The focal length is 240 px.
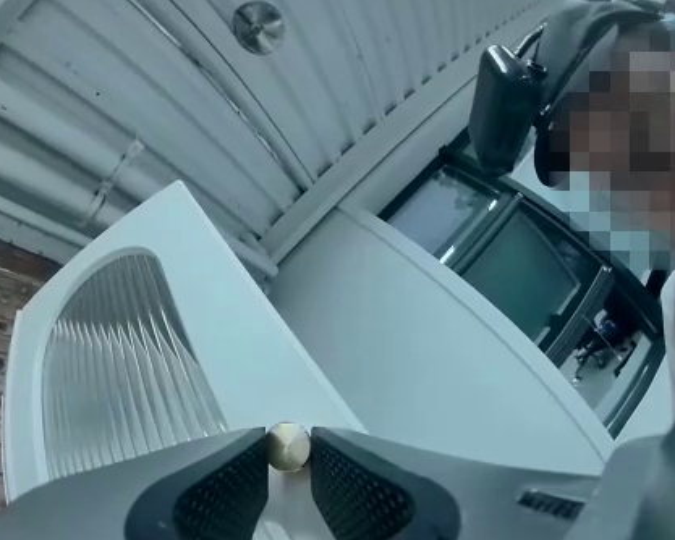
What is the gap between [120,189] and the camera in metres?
0.658

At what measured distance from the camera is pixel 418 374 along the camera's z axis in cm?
113.1

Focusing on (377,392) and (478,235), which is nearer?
(377,392)

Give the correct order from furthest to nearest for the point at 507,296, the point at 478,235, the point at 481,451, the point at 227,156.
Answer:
the point at 478,235, the point at 507,296, the point at 227,156, the point at 481,451

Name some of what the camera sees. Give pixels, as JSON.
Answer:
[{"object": "small brass knob", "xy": [285, 445]}, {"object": "ribbed glass panel", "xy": [123, 362]}]

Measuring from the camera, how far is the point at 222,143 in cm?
115.9

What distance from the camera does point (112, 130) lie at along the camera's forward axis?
2.420 feet

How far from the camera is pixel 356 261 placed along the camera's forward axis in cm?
150.2

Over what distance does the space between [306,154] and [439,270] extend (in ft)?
3.576

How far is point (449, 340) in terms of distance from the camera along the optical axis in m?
1.159

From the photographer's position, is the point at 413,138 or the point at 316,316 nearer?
the point at 316,316

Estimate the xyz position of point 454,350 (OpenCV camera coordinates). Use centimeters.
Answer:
(58.2, 37.5, 113.2)

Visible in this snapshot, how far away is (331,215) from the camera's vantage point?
1.710 meters

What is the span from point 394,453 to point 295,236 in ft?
5.350

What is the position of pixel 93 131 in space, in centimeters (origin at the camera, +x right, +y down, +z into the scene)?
(-98.7, -64.8, 67.6)

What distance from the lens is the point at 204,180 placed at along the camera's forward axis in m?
1.196

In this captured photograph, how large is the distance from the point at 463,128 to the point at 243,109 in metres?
1.841

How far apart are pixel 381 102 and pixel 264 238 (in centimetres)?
132.3
